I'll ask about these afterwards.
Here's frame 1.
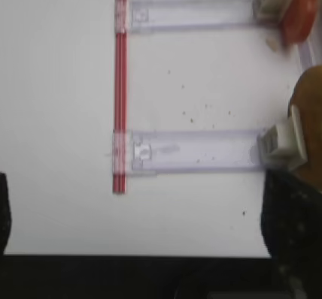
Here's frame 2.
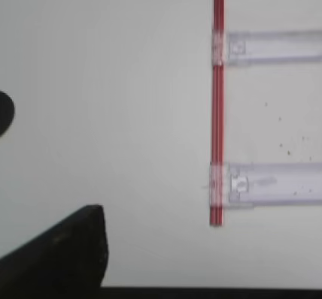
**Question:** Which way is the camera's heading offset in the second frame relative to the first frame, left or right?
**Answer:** Left.

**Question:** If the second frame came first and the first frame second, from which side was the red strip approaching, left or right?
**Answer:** Right.

